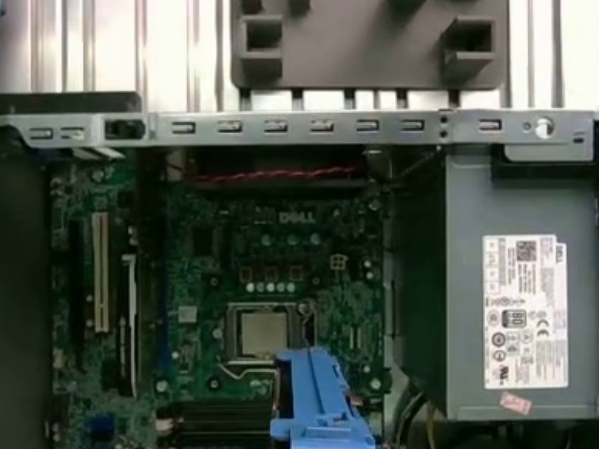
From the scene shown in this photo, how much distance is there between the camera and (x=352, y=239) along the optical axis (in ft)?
1.47

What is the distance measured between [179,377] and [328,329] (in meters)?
0.11

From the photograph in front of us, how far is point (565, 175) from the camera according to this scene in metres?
0.30

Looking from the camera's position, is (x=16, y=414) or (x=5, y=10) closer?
(x=16, y=414)

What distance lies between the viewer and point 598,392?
1.011 feet

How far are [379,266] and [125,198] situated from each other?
0.628 ft

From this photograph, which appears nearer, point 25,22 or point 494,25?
point 494,25

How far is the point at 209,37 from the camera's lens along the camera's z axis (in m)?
0.46

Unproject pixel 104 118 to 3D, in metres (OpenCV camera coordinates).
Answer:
(-0.094, -0.051, 0.291)

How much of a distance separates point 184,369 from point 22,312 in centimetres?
12.5

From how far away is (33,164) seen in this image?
404mm

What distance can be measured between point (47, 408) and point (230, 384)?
0.432 ft

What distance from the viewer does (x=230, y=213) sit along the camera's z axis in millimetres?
447

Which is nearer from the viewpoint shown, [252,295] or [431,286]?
[431,286]

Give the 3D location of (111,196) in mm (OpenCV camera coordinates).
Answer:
(-137, -20, 444)

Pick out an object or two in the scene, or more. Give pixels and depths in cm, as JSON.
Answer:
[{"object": "motherboard", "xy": [252, 287], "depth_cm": 43.9}, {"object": "disk", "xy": [328, 448], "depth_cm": 13.1}, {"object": "grey power supply box", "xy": [514, 287], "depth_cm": 31.0}]

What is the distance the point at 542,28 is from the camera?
0.47 meters

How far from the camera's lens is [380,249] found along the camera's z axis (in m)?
0.45
